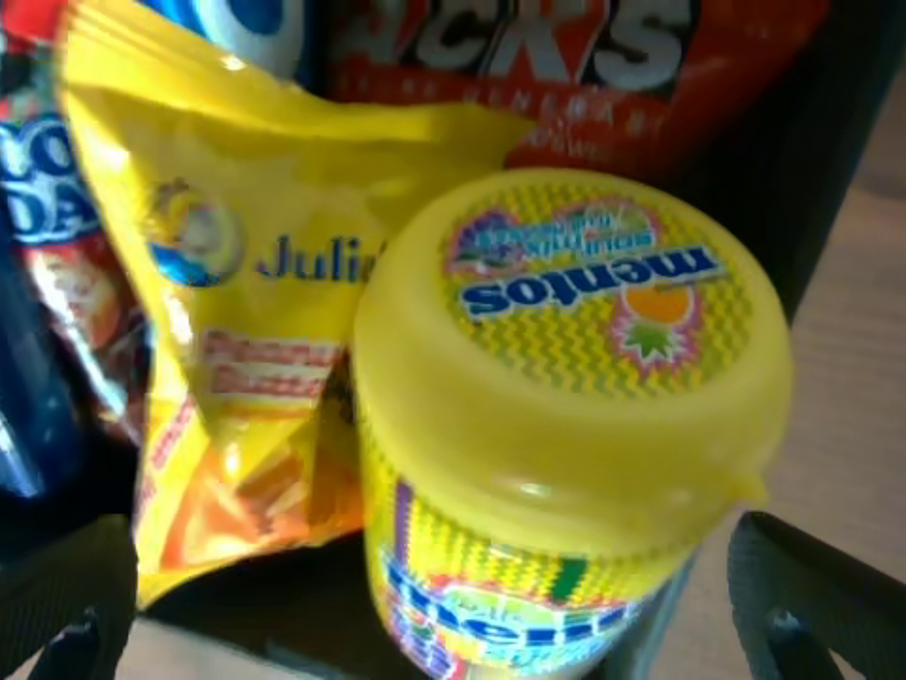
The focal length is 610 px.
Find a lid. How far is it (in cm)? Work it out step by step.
Location: (574, 352)
Endpoints: (355, 362), (789, 362)
Size in pixels = 789 - 355 = 434 px
Physical size ≈ 5.1 cm
Distance from the camera = focal length * physical size / size in pixels = 610 * 5.1 / 434 = 7.2 cm
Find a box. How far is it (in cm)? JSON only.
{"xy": [282, 605], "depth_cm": 14.8}
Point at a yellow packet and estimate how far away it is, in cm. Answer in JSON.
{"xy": [255, 180], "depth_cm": 8.0}
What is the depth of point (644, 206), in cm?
8.0
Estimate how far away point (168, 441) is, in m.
0.11
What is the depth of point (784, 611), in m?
0.08
